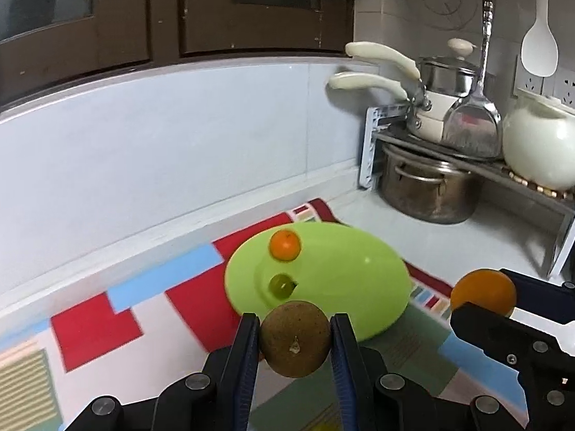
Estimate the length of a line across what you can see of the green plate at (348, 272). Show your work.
Actual size ≈ 22.0 cm
Edge pixels: (231, 257), (408, 294)
Apparent size = √((408 - 231)² + (294 - 257)²) = 181 px
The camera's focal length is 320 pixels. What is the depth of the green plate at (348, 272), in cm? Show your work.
Depth = focal length × actual size / apparent size = 320 × 22.0 / 181 = 38.9 cm
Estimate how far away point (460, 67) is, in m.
0.40
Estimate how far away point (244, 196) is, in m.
0.46
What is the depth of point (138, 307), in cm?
33.9
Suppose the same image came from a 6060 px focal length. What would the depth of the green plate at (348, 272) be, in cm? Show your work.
Depth = focal length × actual size / apparent size = 6060 × 22.0 / 181 = 736.6 cm
